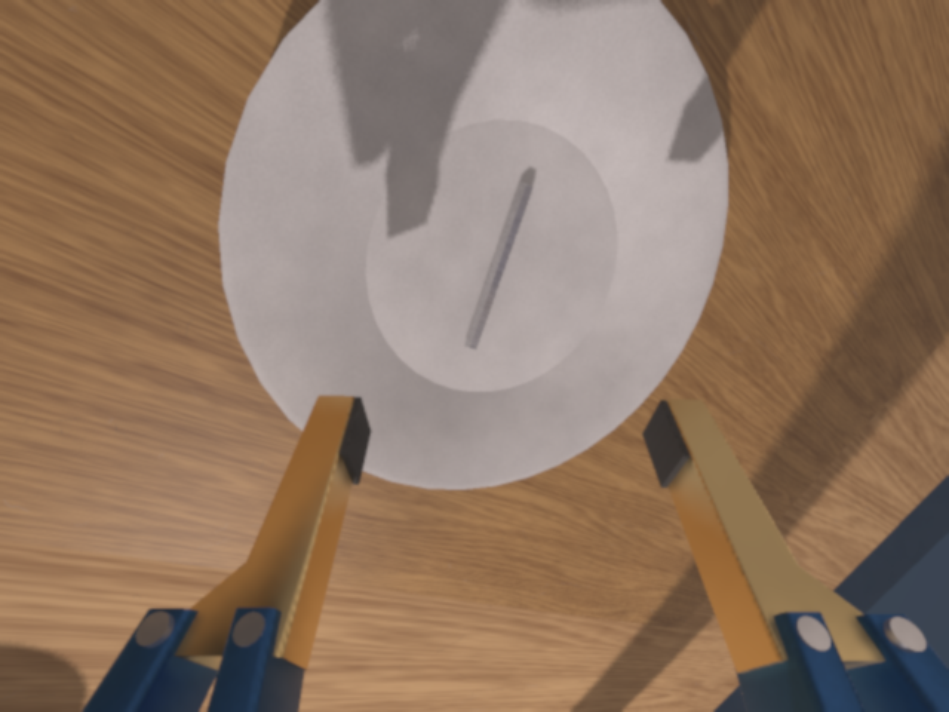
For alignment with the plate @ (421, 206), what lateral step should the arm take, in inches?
left: 1.1

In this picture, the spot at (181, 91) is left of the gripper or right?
left

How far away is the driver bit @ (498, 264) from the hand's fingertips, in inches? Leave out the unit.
2.5

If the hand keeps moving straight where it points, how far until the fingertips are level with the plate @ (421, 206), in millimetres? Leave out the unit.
65

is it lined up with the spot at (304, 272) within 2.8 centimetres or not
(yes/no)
No.

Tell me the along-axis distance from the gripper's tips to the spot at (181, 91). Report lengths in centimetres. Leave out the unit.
5.9

